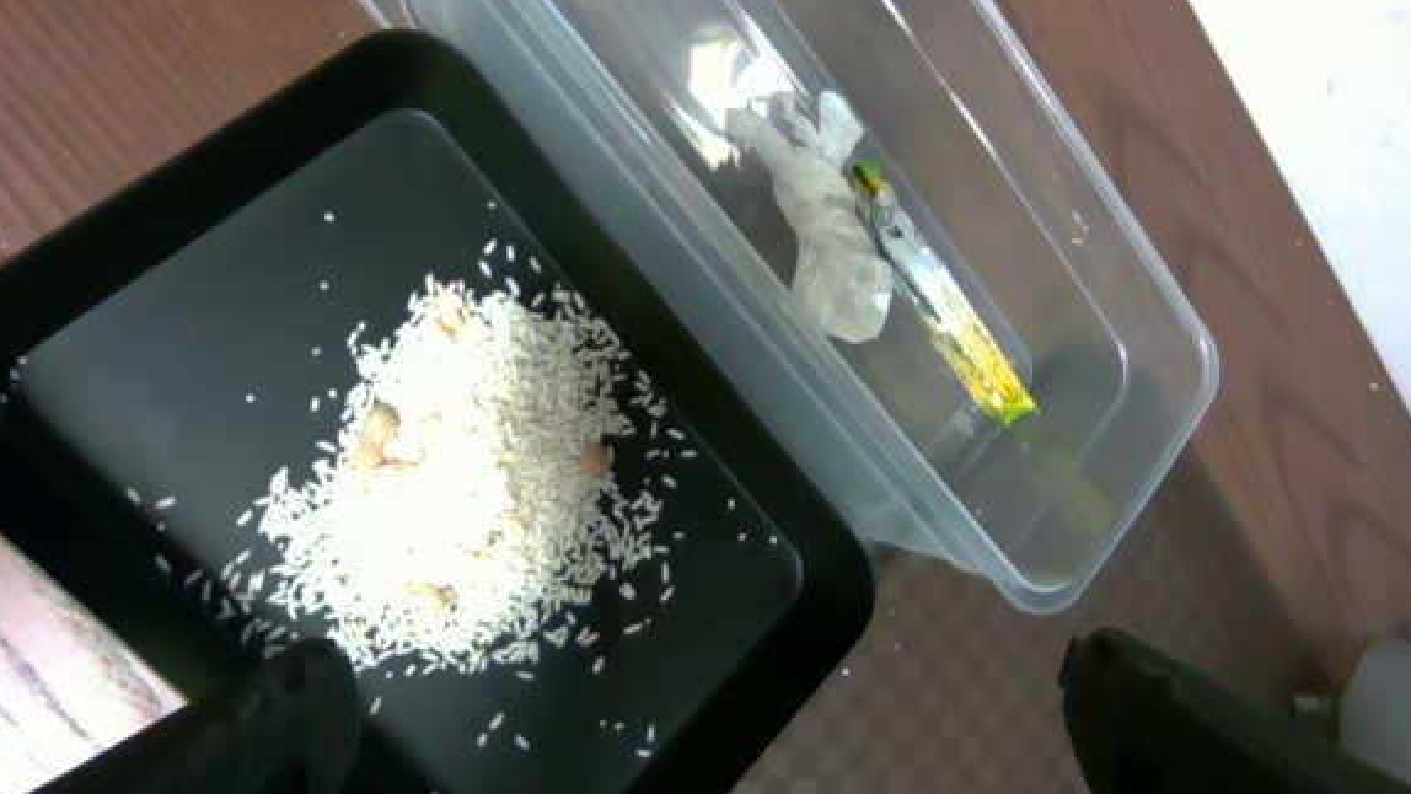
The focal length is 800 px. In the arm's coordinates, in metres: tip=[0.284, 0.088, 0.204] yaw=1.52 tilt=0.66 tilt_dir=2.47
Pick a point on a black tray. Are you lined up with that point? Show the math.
Black tray: at (165, 310)
Going straight down, the gripper lands at: (461, 524)
Offset right in the image ≈ -0.094 m
Offset up in the image ≈ 0.071 m
Image right, in the arm's axes = (cos(yaw), sin(yaw)) = (cos(1.52), sin(1.52)) = (0.051, 0.999)
Image up, in the arm's axes = (-sin(yaw), cos(yaw)) = (-0.999, 0.051)
Move = offset right * image right + offset up * image up = -0.094 * (0.051, 0.999) + 0.071 * (-0.999, 0.051) = (-0.076, -0.090) m
Target = tip + move = (0.284, 0.088) + (-0.076, -0.090) = (0.208, -0.002) m
Distance to move = sqrt((-0.076)^2 + (-0.090)^2) = 0.118 m
Lined up (within 0.02 m)? 0.118 >= 0.02, so no
